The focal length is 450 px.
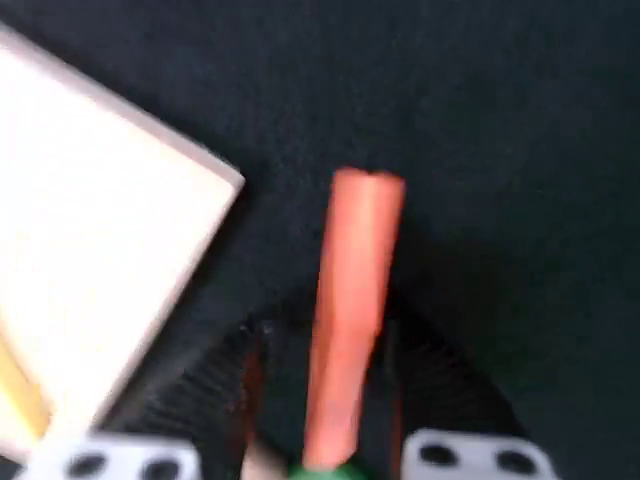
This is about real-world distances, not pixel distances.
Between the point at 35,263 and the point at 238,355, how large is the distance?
0.06 metres

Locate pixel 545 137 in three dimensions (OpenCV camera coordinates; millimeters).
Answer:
(49, -20, 96)

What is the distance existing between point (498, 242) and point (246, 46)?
0.237 feet

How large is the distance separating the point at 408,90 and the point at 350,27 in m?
0.02

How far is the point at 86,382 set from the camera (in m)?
0.14

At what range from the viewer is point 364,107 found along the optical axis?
95 millimetres

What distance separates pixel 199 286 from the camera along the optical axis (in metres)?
0.12

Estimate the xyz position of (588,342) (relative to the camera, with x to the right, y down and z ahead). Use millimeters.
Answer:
(74, 30, 124)

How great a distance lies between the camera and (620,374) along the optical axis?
0.13m

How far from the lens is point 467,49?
0.290 ft

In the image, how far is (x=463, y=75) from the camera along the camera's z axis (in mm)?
91

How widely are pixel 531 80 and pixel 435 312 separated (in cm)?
6.1

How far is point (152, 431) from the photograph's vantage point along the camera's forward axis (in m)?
0.08

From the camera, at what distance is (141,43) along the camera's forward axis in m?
0.09

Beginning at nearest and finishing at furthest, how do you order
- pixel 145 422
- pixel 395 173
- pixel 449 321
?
pixel 145 422 < pixel 395 173 < pixel 449 321

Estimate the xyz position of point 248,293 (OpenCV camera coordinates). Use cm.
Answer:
(-1.8, 1.6, 12.1)

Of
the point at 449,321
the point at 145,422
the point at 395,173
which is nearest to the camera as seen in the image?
the point at 145,422

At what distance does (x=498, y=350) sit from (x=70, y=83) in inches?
4.87

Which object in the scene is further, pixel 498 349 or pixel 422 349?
pixel 498 349

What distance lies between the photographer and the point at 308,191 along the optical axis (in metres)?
0.10

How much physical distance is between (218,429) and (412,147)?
0.224ft

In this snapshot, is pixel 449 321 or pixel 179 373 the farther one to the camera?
pixel 449 321

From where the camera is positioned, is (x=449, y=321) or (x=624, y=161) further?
(x=449, y=321)
